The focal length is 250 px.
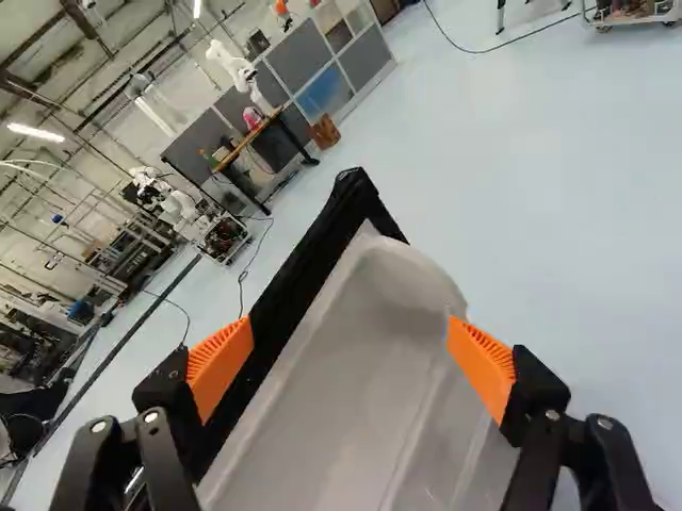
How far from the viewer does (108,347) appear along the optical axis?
11.295 ft

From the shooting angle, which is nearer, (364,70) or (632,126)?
(632,126)

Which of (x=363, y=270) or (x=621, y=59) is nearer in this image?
(x=363, y=270)

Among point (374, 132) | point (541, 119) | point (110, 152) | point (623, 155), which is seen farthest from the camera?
point (110, 152)

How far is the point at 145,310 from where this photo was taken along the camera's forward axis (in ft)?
11.526

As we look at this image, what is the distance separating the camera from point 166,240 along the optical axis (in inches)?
181.54

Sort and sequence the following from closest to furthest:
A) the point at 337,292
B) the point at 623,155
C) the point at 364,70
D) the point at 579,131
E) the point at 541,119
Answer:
the point at 337,292, the point at 623,155, the point at 579,131, the point at 541,119, the point at 364,70

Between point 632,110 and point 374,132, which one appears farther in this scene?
point 374,132

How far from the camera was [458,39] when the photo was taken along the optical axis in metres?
2.954

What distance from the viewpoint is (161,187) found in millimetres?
2145

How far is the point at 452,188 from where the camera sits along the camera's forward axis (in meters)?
1.433

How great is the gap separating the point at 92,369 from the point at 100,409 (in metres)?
1.355

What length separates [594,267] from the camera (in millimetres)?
800

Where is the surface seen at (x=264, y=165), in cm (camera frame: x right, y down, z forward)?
(-111.6, -129.4, 327.2)

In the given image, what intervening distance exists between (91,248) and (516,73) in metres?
6.801

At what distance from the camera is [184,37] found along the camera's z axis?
5.402 m

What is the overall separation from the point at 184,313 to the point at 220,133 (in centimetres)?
206.9

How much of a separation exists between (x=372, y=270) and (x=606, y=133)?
1.508 meters

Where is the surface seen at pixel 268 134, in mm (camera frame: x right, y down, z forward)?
(-1043, -1641, 3168)

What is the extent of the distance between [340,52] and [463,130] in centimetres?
267.8

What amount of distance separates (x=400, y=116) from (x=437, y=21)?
124.39 inches

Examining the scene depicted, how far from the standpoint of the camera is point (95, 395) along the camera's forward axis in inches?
104.79

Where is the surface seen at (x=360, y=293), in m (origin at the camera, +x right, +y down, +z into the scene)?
(0.008, 0.023, 0.211)
